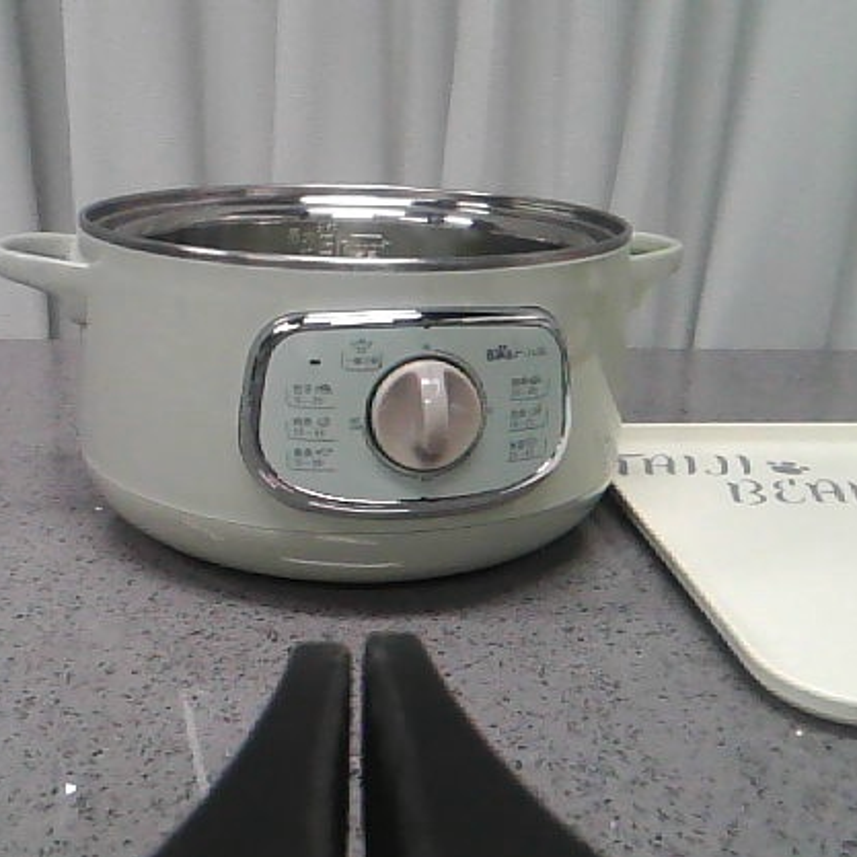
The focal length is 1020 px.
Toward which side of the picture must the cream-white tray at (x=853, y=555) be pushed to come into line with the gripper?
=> Left.
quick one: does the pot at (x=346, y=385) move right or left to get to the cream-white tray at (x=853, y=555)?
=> Right.
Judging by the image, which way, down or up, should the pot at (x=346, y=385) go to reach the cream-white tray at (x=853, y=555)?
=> Down.
